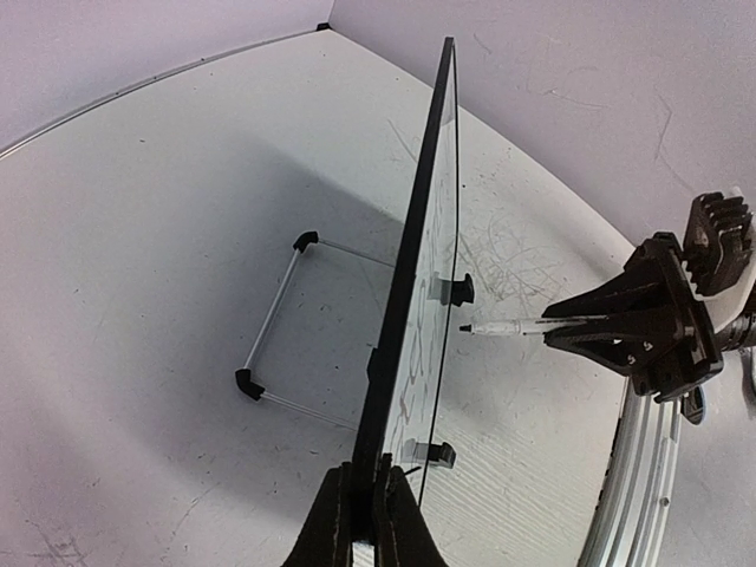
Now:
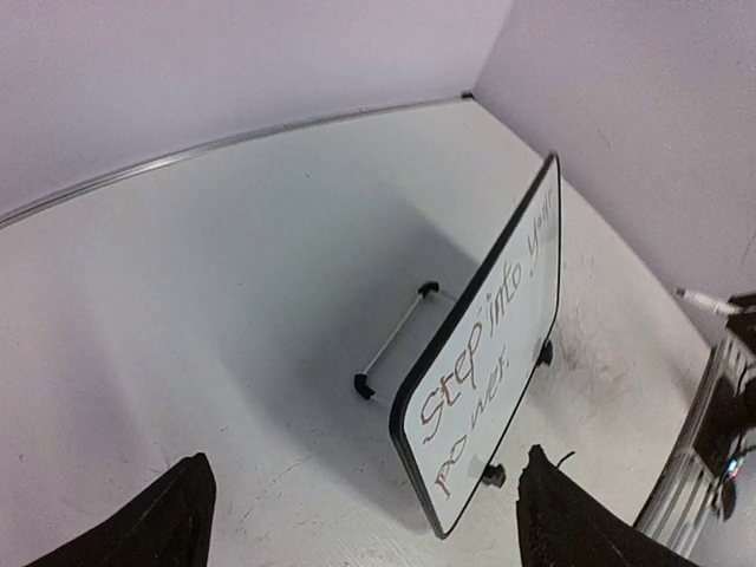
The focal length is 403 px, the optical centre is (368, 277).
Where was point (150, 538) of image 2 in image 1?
on the gripper
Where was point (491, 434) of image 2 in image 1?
[426, 406]
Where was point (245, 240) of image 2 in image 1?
[77, 235]
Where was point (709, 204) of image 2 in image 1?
[611, 99]
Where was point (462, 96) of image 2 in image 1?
[317, 28]
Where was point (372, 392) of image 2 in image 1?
[261, 389]
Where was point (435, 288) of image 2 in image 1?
[313, 239]
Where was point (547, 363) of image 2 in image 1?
[470, 300]
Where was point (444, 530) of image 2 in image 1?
hidden
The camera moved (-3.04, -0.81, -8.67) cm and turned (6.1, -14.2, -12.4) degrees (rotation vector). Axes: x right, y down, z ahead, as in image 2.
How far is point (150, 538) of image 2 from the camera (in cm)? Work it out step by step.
Same point in image 1: it moves with the camera, so can't triangulate
Estimated depth ≈ 6.0 cm
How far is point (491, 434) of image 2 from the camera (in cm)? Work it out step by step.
Same point in image 1: (426, 406)
Lens distortion: too large to triangulate
Estimated depth ≈ 31.1 cm
